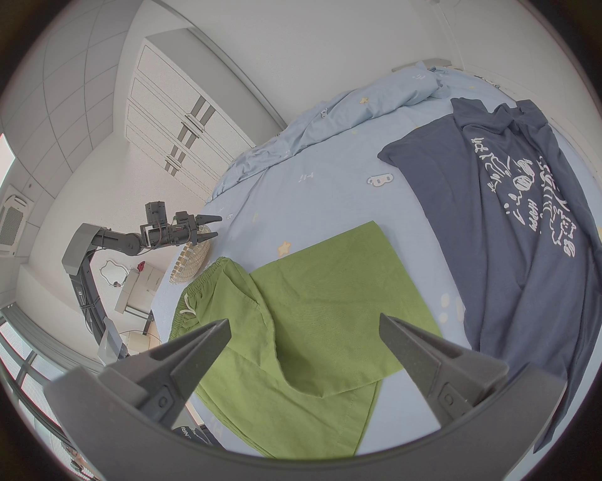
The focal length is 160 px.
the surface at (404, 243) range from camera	197 millimetres
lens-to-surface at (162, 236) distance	350 millimetres
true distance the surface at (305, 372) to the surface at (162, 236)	448 millimetres
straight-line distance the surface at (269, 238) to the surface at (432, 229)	330 millimetres
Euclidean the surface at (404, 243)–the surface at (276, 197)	394 millimetres
